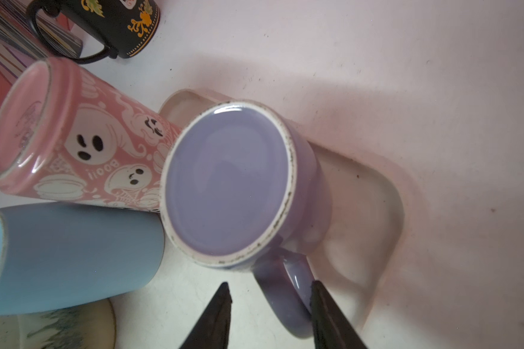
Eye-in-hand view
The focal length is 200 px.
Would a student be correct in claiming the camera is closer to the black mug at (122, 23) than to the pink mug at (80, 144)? no
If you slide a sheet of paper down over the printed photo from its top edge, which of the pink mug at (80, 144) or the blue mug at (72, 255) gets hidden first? the pink mug
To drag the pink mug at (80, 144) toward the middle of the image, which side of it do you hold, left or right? right
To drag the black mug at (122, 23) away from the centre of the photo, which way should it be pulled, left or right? left
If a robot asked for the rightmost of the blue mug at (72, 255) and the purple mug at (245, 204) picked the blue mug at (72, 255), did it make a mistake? yes
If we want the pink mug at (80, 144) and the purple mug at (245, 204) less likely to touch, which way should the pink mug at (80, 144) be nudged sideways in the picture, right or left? left
